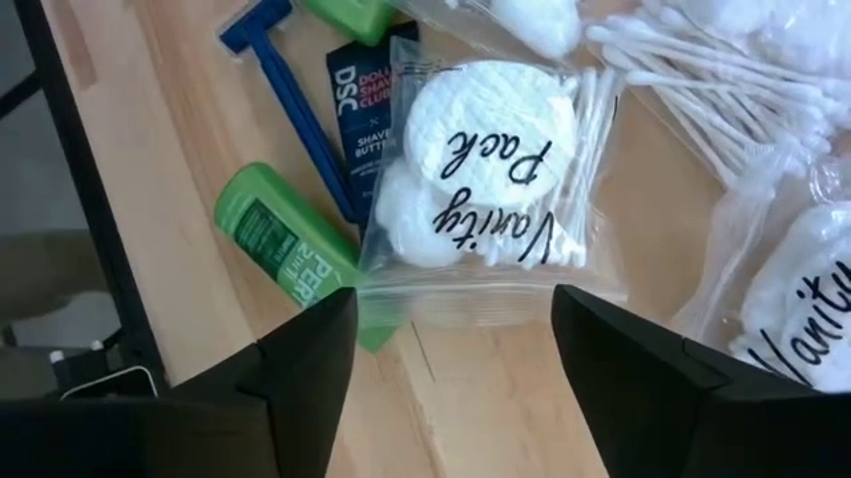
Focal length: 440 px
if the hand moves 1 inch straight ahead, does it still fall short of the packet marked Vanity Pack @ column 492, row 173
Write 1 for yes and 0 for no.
1

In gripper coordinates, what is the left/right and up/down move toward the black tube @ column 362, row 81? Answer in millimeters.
You'd move 38 millimeters left and 53 millimeters up.

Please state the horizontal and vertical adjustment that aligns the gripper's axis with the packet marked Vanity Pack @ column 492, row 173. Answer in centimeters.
Move 1.3 centimeters right and 2.3 centimeters up.

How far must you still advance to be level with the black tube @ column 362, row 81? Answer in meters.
0.107 meters or so.

